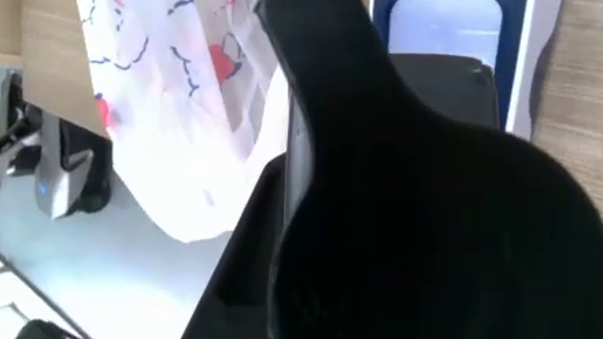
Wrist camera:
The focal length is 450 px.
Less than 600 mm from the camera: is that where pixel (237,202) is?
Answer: Yes.
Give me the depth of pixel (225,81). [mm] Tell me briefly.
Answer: 420 mm or so.
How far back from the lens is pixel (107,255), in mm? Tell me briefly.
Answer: The camera is 1994 mm from pixel (107,255).
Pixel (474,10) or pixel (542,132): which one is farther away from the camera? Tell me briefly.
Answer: It's pixel (542,132).
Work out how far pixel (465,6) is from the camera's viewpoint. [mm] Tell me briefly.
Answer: Approximately 237 mm.
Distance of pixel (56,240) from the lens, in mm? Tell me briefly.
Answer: I'd say 2278 mm.
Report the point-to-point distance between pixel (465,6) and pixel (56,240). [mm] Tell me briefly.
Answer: I'd say 2466 mm.
